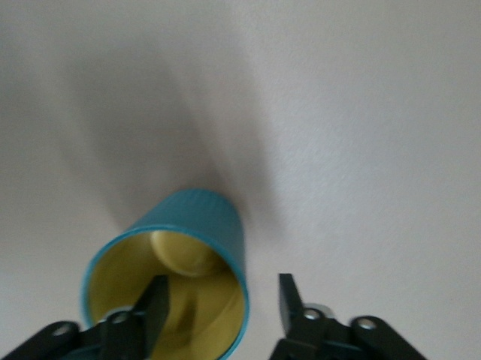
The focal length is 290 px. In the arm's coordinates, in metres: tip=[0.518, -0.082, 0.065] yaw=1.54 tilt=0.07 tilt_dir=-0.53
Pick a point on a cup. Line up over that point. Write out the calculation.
Cup: at (206, 316)
Spot straight below the gripper: (230, 240)
Gap right in the picture: about -0.011 m
Gap up in the picture: about -0.021 m
Picture right, in the arm's axes = (cos(yaw), sin(yaw)) = (cos(1.54), sin(1.54)) = (0.031, 1.000)
Picture up, in the arm's axes = (-sin(yaw), cos(yaw)) = (-1.000, 0.031)
Move = gap right * picture right + gap up * picture up = -0.011 * (0.031, 1.000) + (-0.021) * (-1.000, 0.031) = (0.021, -0.012) m
Target = tip + move = (0.518, -0.082) + (0.021, -0.012) = (0.539, -0.094) m
Distance to move = sqrt(0.021^2 + (-0.012)^2) = 0.024 m
Lined up before moving (within 0.02 m)? 0.024 >= 0.02, so no
